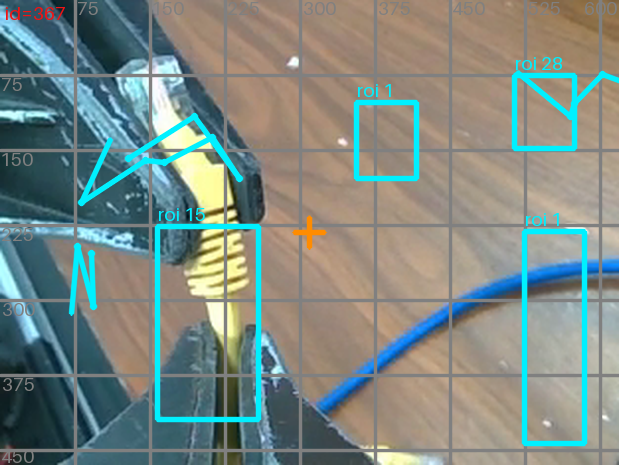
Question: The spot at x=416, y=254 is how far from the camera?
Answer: 394 mm

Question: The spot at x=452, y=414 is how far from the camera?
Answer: 344 mm

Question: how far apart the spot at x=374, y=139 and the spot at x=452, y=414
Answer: 168 mm

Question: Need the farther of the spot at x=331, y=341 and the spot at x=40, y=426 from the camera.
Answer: the spot at x=40, y=426

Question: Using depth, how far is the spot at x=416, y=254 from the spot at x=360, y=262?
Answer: 31 mm

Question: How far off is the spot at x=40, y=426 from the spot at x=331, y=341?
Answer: 200 mm

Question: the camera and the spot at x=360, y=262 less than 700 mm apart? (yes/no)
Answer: yes

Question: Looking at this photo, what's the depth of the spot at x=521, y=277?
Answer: 352 mm

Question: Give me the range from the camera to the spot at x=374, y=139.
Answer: 446 mm

